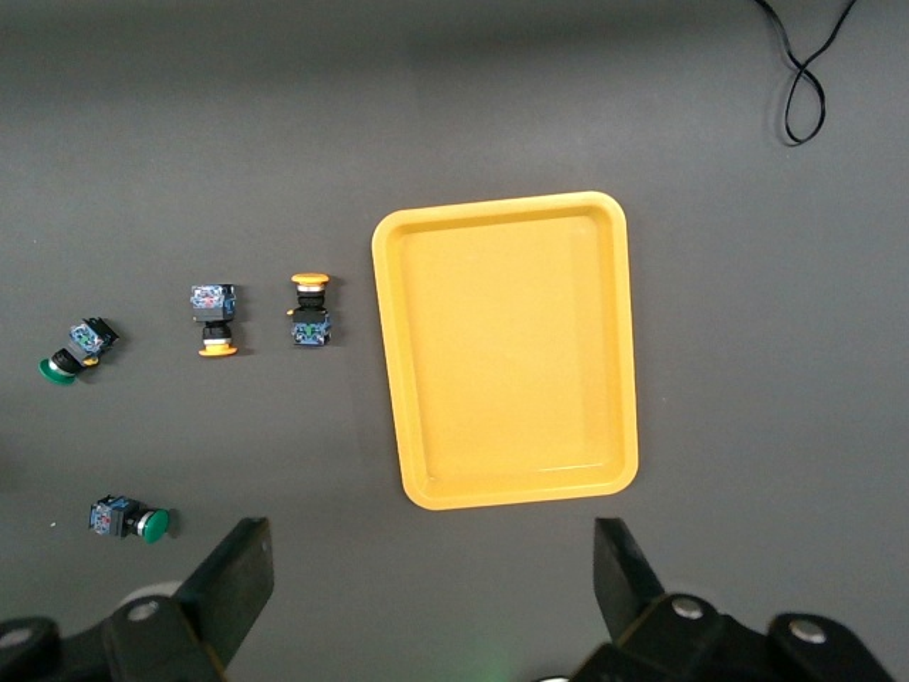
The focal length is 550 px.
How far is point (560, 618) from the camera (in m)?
0.678
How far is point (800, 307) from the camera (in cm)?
60.4
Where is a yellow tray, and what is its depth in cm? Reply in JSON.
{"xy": [506, 297], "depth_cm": 60.9}
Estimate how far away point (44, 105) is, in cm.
59.1
